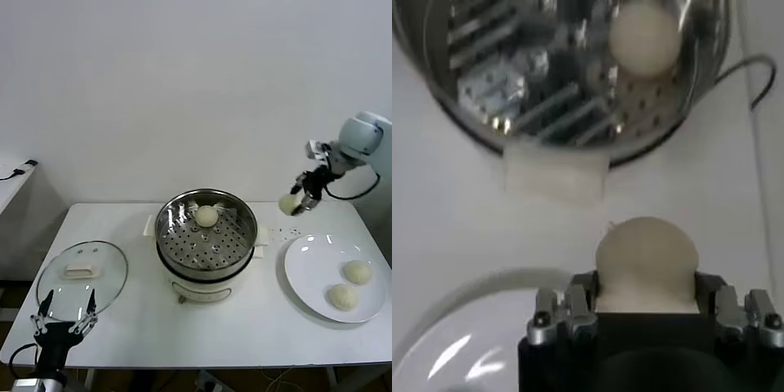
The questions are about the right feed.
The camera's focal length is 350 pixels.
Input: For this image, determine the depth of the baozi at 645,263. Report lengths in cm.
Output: 21.9
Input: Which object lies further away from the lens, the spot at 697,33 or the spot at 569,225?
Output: spot at 569,225
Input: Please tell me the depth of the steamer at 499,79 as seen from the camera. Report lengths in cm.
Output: 37.0
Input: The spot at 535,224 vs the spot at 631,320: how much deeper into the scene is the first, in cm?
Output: 32.1
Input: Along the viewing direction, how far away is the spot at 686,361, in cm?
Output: 12.6
